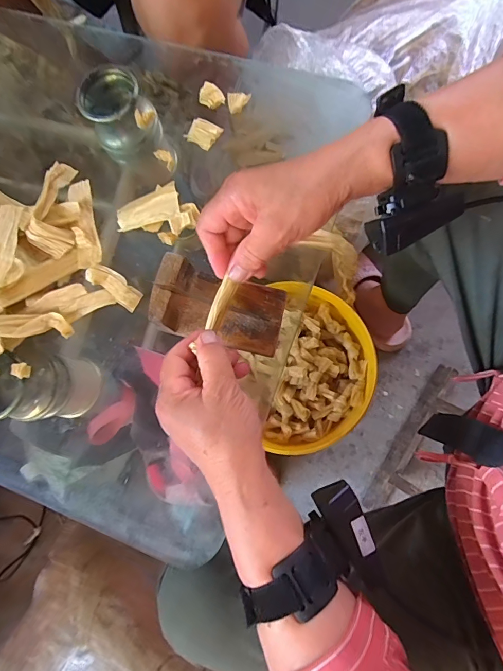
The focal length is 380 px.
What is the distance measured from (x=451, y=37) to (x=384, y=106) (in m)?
0.576

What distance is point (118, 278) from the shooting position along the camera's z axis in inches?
14.74

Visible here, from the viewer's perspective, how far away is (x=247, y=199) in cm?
26.6

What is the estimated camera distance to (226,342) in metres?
0.342

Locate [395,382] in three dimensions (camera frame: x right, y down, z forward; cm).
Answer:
(29.3, 9.6, 78.0)

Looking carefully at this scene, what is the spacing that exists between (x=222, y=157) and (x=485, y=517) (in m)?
0.649

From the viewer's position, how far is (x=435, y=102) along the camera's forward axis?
25.1 centimetres

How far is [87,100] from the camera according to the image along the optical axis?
1.415ft

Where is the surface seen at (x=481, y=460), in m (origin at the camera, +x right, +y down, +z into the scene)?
(0.182, 0.099, 0.302)

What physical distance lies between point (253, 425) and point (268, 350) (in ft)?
0.277

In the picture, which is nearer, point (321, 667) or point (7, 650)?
point (321, 667)

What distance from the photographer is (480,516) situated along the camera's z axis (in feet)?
1.011

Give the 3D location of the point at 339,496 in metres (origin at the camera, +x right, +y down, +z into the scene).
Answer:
(0.064, 0.117, 0.277)

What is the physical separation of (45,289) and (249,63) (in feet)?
1.058

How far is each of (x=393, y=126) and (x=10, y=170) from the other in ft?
2.988

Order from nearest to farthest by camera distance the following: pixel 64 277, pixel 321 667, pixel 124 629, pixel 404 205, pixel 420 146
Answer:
1. pixel 321 667
2. pixel 420 146
3. pixel 404 205
4. pixel 64 277
5. pixel 124 629

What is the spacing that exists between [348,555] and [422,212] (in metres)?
0.257

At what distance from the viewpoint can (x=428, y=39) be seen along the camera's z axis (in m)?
0.642

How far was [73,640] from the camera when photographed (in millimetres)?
627

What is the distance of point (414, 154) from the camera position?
25.1 cm

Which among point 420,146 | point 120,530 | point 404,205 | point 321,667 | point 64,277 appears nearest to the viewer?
point 321,667

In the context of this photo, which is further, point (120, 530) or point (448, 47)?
point (448, 47)
